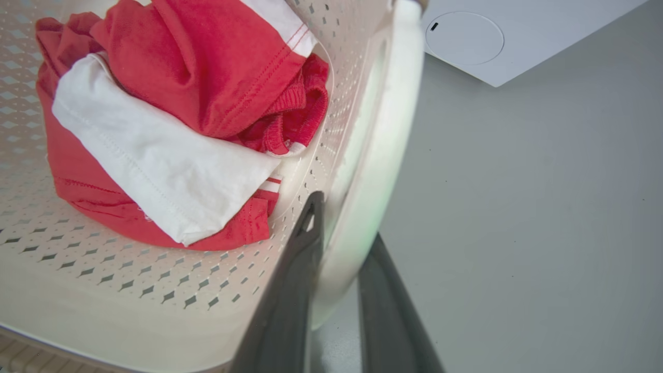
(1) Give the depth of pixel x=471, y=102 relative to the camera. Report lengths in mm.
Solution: Pixel x=471, y=102 sits about 256 millimetres away.
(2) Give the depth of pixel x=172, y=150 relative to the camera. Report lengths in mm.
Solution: Pixel x=172, y=150 sits about 163 millimetres away.
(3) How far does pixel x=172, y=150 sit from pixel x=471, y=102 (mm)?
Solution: Just about 268 millimetres.
